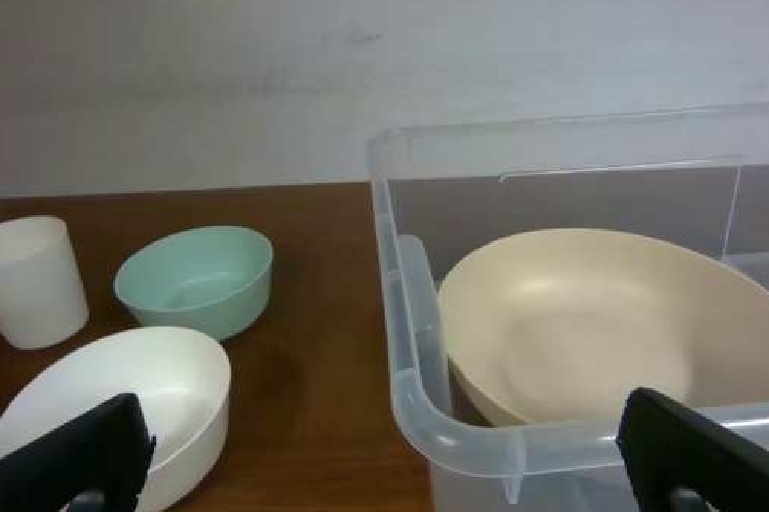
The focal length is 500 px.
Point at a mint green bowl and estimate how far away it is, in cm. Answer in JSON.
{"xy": [193, 281], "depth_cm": 43.1}
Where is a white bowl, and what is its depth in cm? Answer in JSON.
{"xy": [159, 362], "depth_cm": 31.5}
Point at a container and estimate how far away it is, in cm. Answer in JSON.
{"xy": [740, 179], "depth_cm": 38.7}
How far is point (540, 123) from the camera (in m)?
0.354
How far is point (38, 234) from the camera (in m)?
0.378
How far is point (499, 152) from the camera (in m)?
0.365
